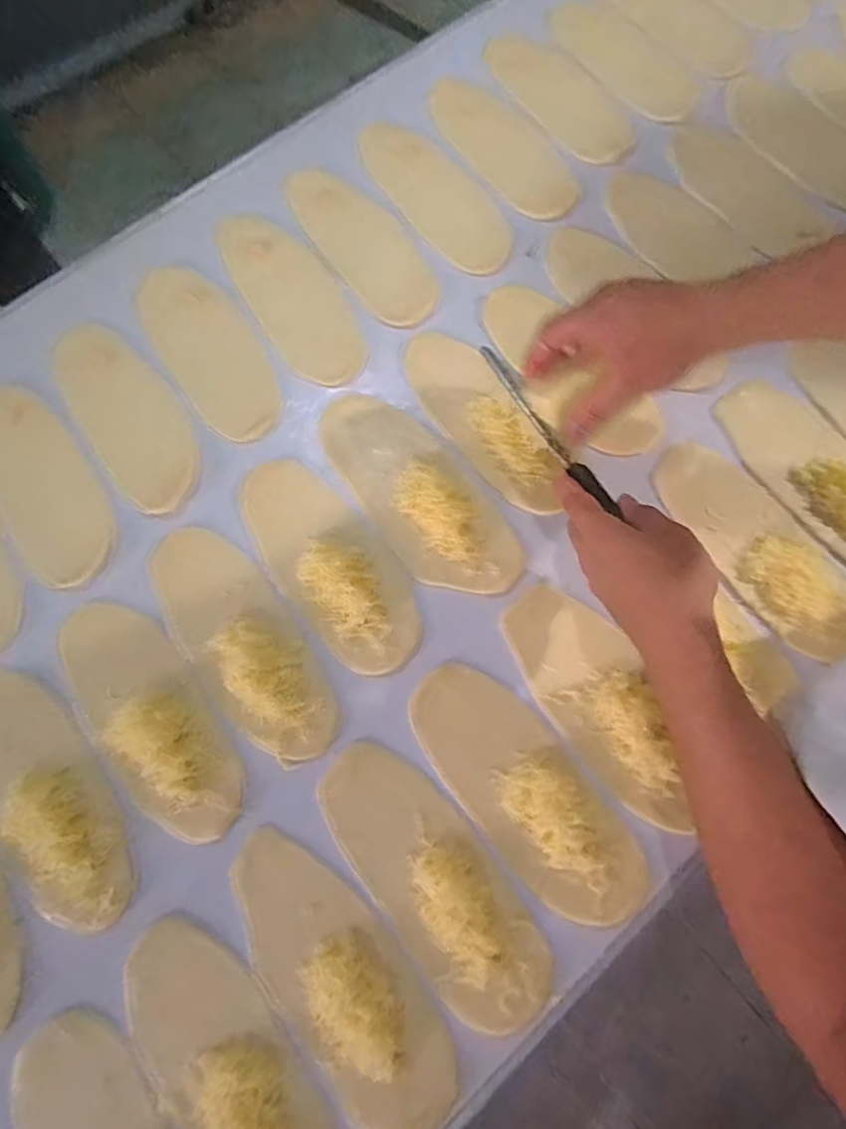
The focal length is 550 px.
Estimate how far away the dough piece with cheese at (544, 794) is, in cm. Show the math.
Opposite edges: (432, 673), (628, 920)
Actual size ≈ 24.5 cm
Apparent size = √((628 − 432)² + (920 − 673)²) = 315 px
Distance = focal length × actual size ÷ apparent size = 550 × 24.5 ÷ 315 = 42.8 cm
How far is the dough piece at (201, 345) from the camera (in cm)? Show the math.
Opposite edges: (155, 270), (266, 433)
Actual size ≈ 19.1 cm
Apparent size = √((266 − 155)² + (433 − 270)²) = 197 px
Distance = focal length × actual size ÷ apparent size = 550 × 19.1 ÷ 197 = 53.3 cm
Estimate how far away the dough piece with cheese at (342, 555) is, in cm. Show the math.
Opposite edges: (253, 471), (410, 659)
Actual size ≈ 21.1 cm
Apparent size = √((410 − 253)² + (659 − 471)²) = 245 px
Distance = focal length × actual size ÷ apparent size = 550 × 21.1 ÷ 245 = 47.4 cm
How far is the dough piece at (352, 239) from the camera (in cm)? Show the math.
Opposite edges: (302, 171), (428, 318)
Actual size ≈ 20.1 cm
Apparent size = √((428 − 302)² + (318 − 171)²) = 194 px
Distance = focal length × actual size ÷ apparent size = 550 × 20.1 ÷ 194 = 57.0 cm
